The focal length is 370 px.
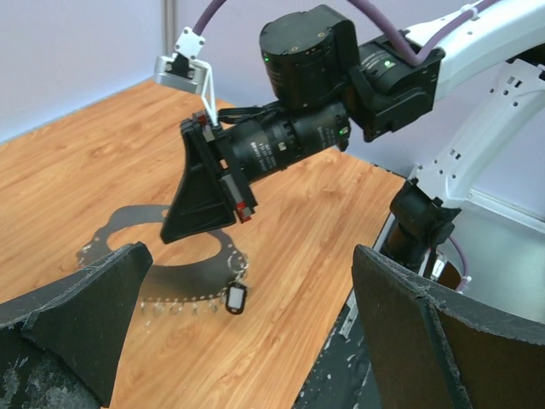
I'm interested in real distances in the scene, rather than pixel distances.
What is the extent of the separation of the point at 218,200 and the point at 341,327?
295 mm

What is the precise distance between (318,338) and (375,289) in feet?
1.37

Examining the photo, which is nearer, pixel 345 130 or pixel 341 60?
pixel 341 60

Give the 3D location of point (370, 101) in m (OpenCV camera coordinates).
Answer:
(0.082, -0.087, 0.320)

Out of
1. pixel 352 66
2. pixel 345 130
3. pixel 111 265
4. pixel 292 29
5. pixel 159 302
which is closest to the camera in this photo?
pixel 111 265

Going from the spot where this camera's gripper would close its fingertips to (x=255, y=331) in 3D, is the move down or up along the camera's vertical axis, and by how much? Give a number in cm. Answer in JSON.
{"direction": "down", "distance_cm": 15.4}

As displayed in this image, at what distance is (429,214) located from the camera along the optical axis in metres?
0.54

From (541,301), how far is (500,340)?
2.336 ft

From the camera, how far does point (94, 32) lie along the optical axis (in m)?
0.80

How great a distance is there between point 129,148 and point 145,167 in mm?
71

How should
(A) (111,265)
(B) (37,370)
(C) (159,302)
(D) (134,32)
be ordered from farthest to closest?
1. (D) (134,32)
2. (C) (159,302)
3. (A) (111,265)
4. (B) (37,370)

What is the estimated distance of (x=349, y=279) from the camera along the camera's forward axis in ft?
1.96

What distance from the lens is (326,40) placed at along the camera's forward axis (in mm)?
266

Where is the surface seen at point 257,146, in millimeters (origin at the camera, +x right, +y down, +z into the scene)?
(-14, -50, 320)

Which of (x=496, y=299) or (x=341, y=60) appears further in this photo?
(x=496, y=299)

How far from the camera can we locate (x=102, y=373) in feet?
0.35

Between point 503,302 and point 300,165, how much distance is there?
1.441 feet

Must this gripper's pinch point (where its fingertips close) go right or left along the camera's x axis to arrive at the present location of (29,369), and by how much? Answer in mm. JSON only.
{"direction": "left", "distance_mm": 37}

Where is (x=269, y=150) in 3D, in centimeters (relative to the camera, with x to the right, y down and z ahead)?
(-0.3, -4.7, 32.2)

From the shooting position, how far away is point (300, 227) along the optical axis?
664 mm

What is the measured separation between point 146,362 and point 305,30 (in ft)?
1.34

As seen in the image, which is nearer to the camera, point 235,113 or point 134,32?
point 235,113

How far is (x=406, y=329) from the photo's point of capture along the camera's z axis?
0.328 ft

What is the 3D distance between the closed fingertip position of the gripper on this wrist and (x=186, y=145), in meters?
0.19

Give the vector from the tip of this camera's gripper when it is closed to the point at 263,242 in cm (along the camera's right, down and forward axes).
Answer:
(-0.5, 4.5, 47.4)

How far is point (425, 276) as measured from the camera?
0.63 meters

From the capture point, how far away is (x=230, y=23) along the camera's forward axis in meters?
0.91
